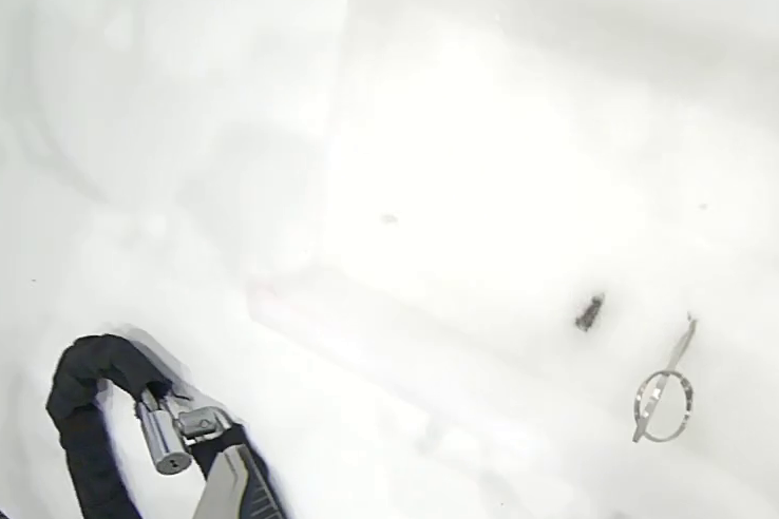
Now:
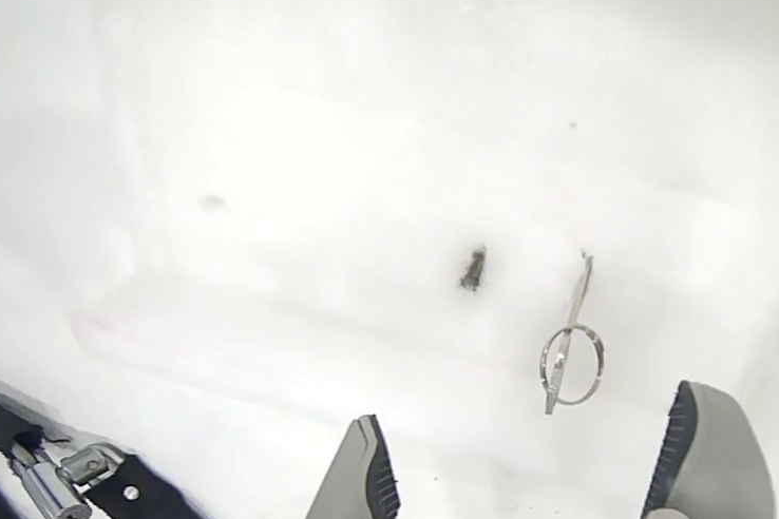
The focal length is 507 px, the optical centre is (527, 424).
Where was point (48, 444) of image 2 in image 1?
[171, 397]
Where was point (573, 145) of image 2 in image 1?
[699, 221]
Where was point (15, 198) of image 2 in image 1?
[221, 185]
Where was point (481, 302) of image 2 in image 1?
[590, 341]
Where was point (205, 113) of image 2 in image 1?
[401, 148]
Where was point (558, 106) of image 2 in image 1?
[693, 188]
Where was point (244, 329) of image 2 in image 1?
[376, 329]
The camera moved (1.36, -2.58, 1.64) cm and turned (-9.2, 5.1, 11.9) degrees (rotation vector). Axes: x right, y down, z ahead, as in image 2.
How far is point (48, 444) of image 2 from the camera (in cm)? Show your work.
In image 1: (171, 397)
Lens distortion: too large to triangulate
Depth ~ 25.6 cm
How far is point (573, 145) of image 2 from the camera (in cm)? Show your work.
In image 1: (699, 221)
Lens distortion: small
Corrected for the turn = (699, 221) rotated by (9.2, -5.1, -11.9) degrees = (606, 96)
Parallax in y = 96 - 145 = -49 px
Pixels from centre = 96 - 424 = -328 px
Depth = (focal length * move down - pixels from centre * move ahead) / parallax = (507 * (-2.58) - (-328) * 1.64) / (-49) = (-1308.06 - (-537.92)) / (-49) = -770.14 / (-49) = 15.7 cm
